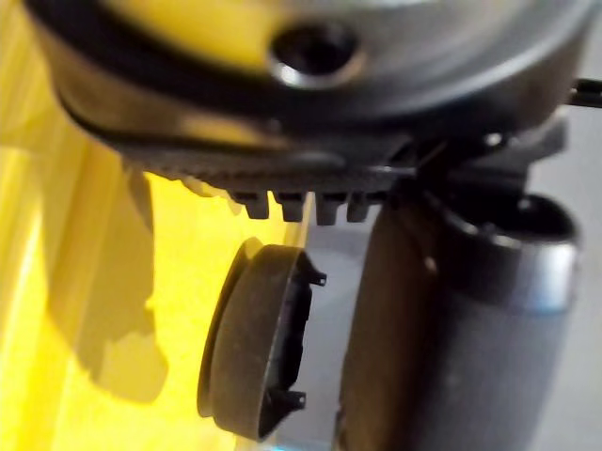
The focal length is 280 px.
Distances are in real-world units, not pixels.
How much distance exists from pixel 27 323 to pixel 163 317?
0.208 feet

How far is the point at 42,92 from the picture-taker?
7.4 centimetres

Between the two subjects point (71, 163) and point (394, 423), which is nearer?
point (394, 423)

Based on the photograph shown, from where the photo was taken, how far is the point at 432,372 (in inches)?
1.91

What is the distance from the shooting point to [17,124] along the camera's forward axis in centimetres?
7.0

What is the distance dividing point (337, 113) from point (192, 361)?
175 mm

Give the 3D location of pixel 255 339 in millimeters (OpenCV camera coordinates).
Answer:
(-37, 63, 180)

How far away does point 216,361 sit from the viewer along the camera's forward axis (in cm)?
18.2

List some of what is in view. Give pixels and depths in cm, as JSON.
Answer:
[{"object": "housing", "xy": [253, 348], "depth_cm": 17.9}]

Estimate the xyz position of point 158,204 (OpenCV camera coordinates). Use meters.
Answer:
(-0.068, -0.016, 0.124)

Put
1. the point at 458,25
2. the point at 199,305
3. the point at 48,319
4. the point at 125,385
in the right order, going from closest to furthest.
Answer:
1. the point at 458,25
2. the point at 48,319
3. the point at 125,385
4. the point at 199,305

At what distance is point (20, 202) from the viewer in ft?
0.239

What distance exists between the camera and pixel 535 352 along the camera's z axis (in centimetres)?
4.4

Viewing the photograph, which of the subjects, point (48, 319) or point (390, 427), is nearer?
point (390, 427)

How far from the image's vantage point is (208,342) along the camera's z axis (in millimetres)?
187

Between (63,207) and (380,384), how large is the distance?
0.102 meters

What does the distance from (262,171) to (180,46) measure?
25mm

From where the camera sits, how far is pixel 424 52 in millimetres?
41
